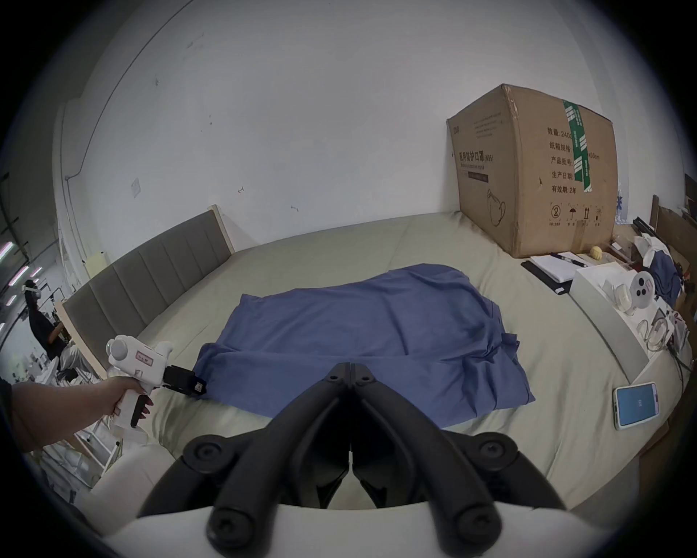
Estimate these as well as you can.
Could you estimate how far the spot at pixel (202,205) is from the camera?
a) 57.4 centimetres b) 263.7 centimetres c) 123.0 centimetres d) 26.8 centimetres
c

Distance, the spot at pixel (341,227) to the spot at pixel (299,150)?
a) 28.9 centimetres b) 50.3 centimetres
b

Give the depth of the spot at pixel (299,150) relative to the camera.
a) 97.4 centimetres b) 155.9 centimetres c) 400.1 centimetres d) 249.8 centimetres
a

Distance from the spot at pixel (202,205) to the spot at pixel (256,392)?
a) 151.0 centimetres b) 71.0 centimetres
a

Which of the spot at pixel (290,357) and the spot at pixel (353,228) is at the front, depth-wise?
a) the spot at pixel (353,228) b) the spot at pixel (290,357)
b

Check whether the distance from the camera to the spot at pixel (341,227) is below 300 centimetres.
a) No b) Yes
b

